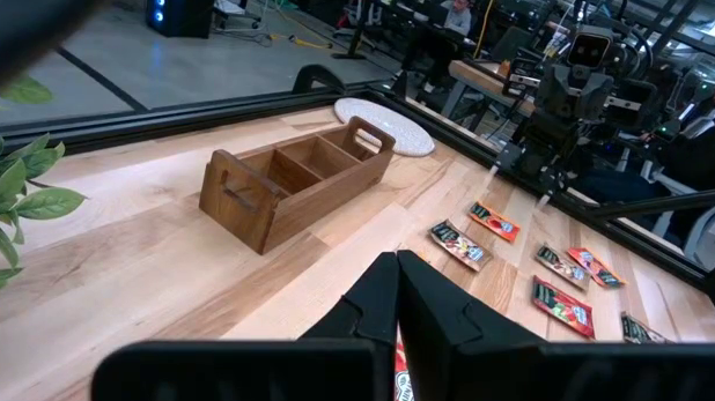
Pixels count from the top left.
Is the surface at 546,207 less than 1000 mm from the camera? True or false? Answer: true
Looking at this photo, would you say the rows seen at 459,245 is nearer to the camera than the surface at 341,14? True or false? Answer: true
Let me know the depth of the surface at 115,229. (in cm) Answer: That's 28.9 cm.
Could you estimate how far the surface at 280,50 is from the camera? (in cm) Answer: 393.1 cm or so.
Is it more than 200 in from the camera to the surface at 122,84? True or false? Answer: false
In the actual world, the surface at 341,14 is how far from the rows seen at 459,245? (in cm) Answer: Around 449.9 cm.
